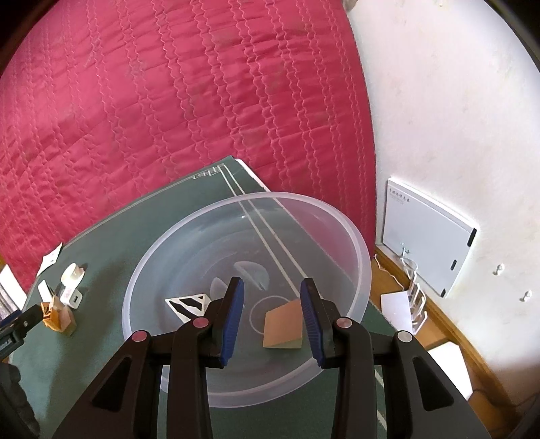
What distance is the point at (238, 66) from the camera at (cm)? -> 41.8 cm
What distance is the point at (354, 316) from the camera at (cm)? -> 11.0 cm
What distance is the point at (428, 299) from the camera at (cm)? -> 62.8 cm
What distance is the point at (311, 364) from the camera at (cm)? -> 9.7 cm
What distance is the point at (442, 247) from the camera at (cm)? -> 51.9 cm
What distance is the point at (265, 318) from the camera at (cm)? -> 15.7 cm
